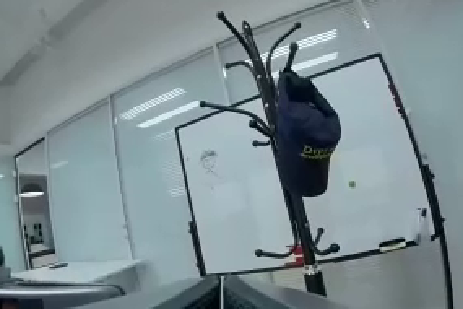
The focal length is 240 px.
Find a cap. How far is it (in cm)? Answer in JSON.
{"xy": [309, 126], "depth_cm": 46.0}
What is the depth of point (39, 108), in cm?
248.9
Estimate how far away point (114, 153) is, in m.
2.002
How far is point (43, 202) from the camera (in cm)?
249.5
